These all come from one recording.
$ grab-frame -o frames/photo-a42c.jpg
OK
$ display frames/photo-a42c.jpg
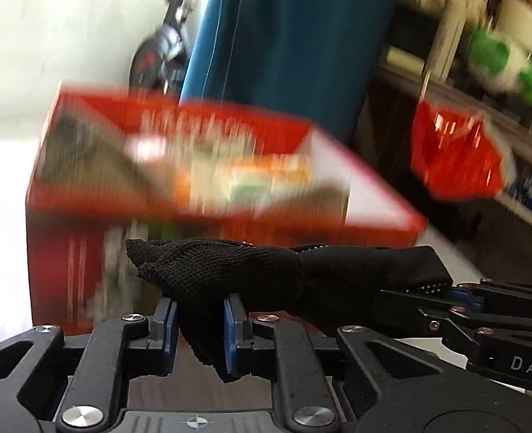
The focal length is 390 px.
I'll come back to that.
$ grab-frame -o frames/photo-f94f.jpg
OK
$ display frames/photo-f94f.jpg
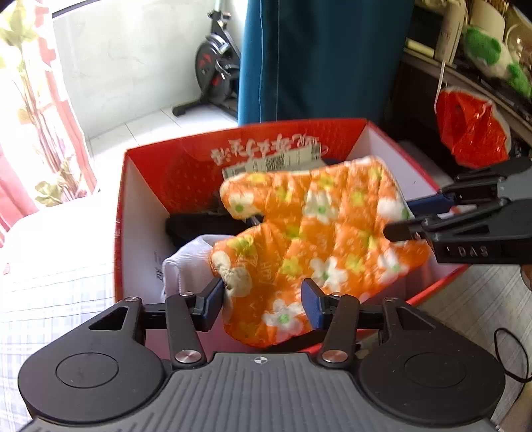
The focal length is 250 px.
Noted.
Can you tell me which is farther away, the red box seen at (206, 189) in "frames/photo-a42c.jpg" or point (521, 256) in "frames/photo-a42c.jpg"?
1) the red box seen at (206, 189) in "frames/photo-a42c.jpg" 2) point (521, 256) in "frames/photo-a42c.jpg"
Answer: 2) point (521, 256) in "frames/photo-a42c.jpg"
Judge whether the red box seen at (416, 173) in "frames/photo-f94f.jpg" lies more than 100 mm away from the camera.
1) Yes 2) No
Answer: 1) Yes
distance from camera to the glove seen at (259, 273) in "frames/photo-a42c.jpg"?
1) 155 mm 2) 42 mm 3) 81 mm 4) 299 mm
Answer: 1) 155 mm
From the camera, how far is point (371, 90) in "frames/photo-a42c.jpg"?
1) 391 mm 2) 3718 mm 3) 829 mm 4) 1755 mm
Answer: 3) 829 mm
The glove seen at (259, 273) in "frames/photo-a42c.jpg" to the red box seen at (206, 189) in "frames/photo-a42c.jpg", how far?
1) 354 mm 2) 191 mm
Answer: 2) 191 mm
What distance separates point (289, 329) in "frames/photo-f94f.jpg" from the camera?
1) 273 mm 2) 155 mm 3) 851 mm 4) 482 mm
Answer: 2) 155 mm
